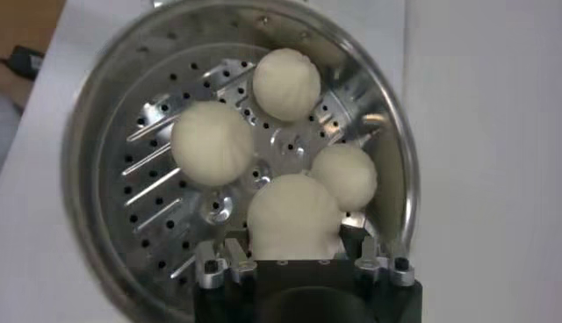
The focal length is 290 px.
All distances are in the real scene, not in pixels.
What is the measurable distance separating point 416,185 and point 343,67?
146mm

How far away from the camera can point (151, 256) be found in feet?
0.81

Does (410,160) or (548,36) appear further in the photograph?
(548,36)

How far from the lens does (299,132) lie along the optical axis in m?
0.33

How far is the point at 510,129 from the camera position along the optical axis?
1.495 feet

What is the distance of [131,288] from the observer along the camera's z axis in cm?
21.0

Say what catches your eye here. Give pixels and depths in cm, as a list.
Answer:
- tray (157, 190): 25.9 cm

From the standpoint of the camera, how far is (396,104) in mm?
305

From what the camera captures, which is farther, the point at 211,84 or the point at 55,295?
the point at 55,295

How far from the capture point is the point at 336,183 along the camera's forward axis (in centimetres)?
29.6

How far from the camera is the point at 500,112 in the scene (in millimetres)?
462

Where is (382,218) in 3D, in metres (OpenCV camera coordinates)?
(0.106, 0.056, 0.309)

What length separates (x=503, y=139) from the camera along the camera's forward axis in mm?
456

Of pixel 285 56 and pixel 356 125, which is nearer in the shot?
pixel 285 56

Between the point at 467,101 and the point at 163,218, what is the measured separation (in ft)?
1.65

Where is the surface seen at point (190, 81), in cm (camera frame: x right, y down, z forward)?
(-9.4, -8.6, 29.1)

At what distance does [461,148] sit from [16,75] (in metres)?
1.32

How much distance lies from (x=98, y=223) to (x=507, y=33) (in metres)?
0.63
